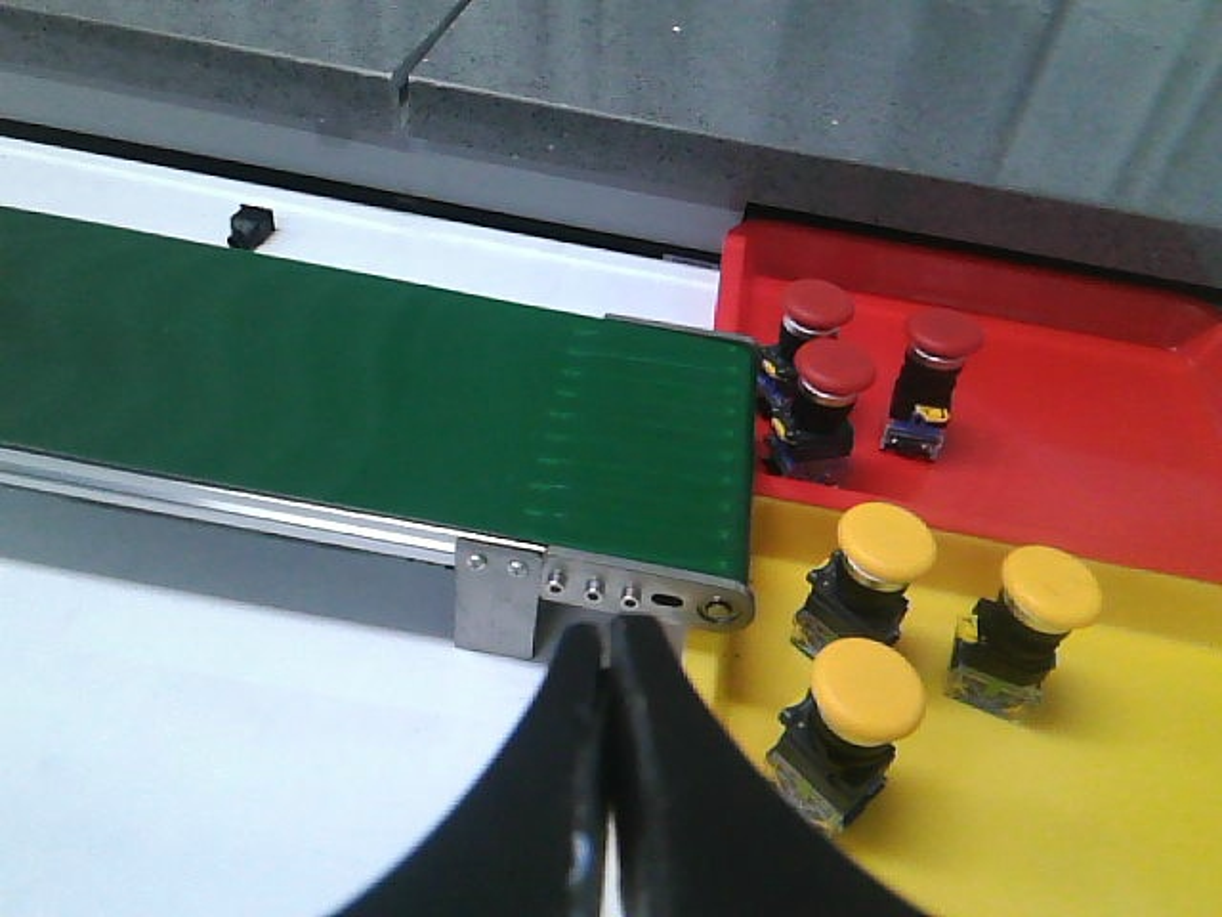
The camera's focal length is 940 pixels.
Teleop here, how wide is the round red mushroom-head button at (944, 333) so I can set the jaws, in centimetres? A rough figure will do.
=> Around 4 centimetres across.
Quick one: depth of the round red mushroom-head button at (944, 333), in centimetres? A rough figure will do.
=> 47 centimetres or so.
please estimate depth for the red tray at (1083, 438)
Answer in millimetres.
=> 538 millimetres from the camera.
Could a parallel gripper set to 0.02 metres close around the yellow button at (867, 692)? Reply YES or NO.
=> NO
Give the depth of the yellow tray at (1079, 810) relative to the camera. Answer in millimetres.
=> That's 369 millimetres.
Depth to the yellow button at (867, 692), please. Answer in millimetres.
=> About 308 millimetres.
